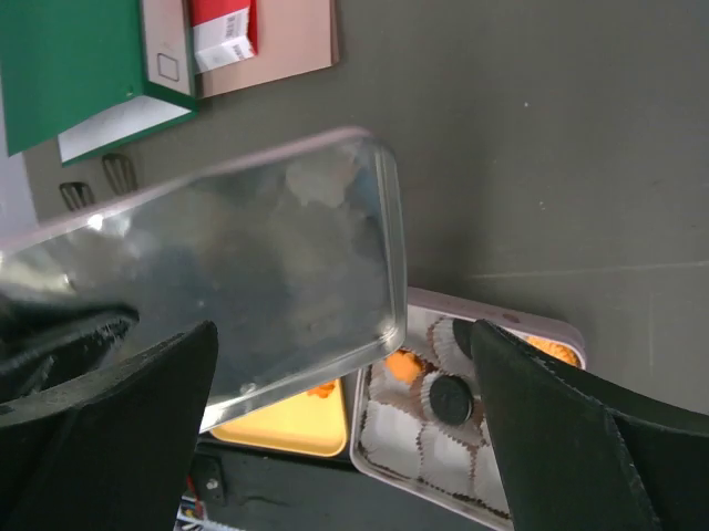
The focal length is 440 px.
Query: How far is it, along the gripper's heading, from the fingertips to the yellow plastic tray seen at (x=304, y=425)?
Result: 11.0 cm.
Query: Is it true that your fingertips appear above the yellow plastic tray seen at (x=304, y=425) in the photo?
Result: Yes.
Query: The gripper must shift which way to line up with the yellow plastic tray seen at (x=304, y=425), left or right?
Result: Left.
